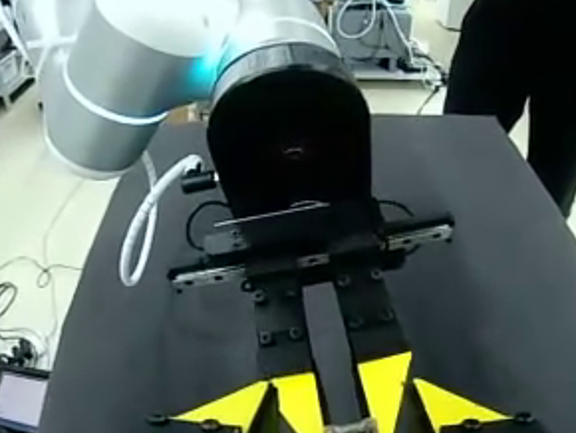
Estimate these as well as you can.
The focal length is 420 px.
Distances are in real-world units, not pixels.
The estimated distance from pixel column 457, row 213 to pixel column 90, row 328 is 19.3 in.
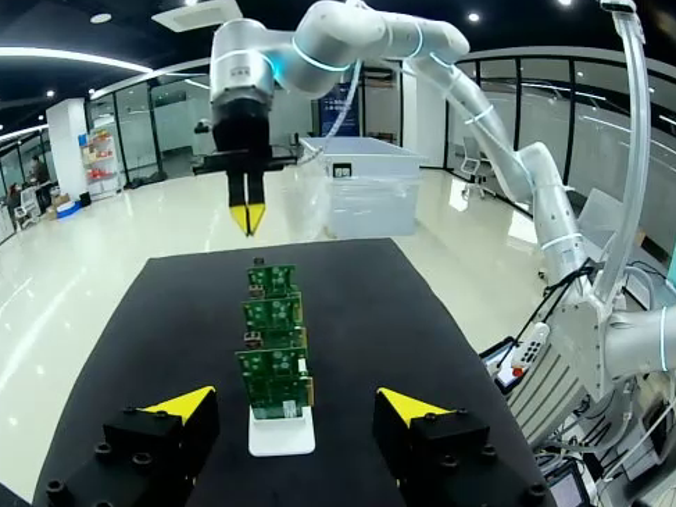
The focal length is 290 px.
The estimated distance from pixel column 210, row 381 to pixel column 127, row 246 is 118.4 in.
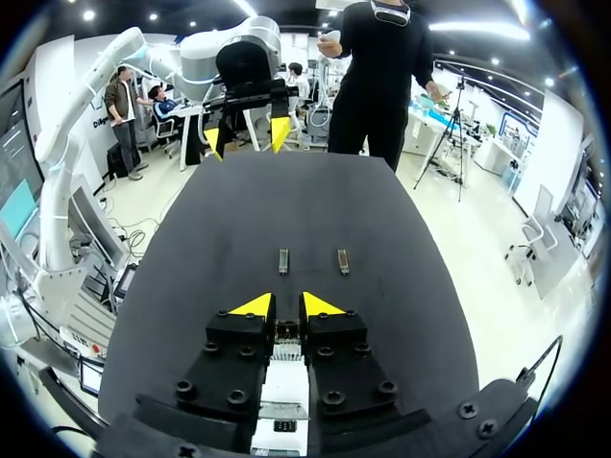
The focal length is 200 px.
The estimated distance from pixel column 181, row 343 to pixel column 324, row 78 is 108.2 in.
